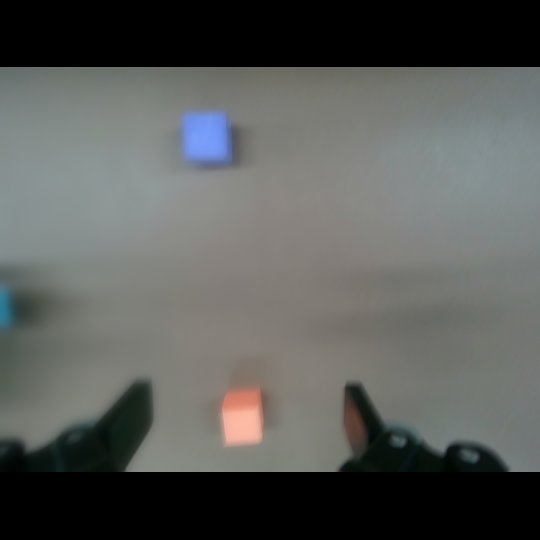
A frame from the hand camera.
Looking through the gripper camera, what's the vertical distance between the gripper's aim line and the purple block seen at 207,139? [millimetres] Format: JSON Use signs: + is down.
{"down_mm": -208}
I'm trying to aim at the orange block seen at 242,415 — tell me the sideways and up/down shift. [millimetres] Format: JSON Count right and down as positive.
{"right_mm": -34, "down_mm": 219}
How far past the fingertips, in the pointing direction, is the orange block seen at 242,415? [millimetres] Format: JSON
{"value_mm": 346}
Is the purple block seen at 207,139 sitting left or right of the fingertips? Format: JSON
{"value": "left"}
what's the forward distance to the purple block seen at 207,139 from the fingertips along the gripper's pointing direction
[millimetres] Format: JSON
{"value_mm": 317}
